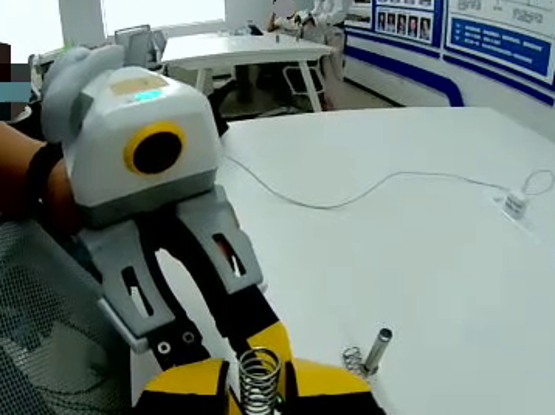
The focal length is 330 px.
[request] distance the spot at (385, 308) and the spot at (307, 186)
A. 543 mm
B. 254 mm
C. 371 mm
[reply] B
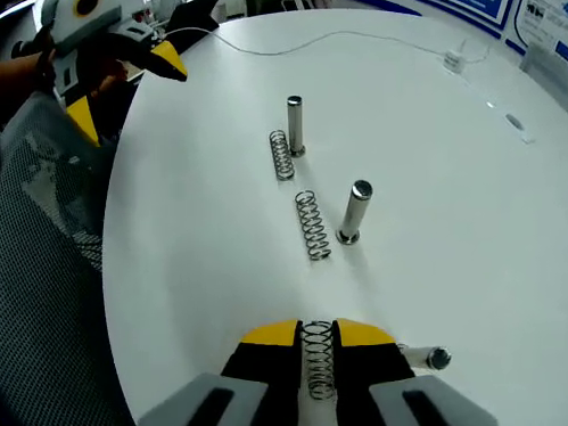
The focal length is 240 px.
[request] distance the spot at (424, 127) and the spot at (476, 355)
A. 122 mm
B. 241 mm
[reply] B
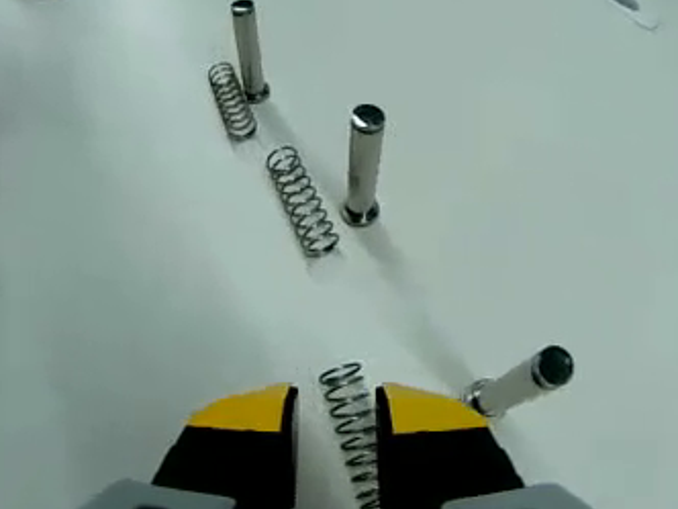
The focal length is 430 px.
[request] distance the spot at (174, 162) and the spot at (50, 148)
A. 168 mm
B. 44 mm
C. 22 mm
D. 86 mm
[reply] D
